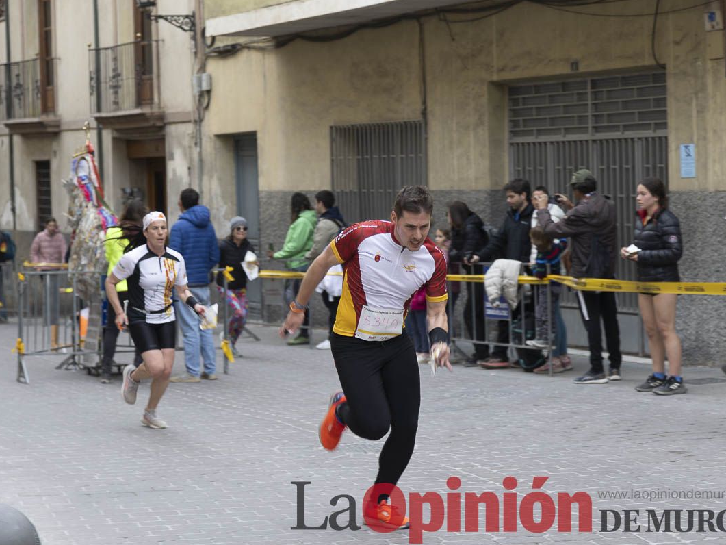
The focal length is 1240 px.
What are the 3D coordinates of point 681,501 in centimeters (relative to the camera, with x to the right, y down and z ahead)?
(179, 129, 695)

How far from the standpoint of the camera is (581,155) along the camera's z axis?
14.0 metres

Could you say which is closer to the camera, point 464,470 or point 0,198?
point 464,470

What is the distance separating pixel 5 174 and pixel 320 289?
1605 cm

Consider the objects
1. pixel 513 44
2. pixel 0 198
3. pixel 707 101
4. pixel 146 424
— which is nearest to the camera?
pixel 146 424

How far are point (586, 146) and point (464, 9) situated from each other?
264cm

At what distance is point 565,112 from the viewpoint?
14257 millimetres

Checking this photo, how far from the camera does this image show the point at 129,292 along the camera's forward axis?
32.9 ft

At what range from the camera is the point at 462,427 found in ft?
31.7

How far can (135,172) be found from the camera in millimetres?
24361

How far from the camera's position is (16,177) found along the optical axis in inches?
1118

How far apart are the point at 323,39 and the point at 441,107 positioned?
9.88ft

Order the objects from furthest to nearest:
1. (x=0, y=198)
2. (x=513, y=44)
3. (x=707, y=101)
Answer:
(x=0, y=198) > (x=513, y=44) > (x=707, y=101)

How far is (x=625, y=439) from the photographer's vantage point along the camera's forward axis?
8.86 metres

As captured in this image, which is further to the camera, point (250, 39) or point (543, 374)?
point (250, 39)

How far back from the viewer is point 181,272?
10.3 m

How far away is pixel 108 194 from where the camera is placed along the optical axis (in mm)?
24314

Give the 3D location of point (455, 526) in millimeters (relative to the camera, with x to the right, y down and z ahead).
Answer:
(495, 1361, 6617)

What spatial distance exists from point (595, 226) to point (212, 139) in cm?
1070

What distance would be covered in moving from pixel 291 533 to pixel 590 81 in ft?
28.4

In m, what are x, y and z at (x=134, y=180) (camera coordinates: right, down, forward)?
(-4.49, -1.81, 24.27)

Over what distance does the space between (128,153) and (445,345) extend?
61.5ft

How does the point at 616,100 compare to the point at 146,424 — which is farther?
the point at 616,100
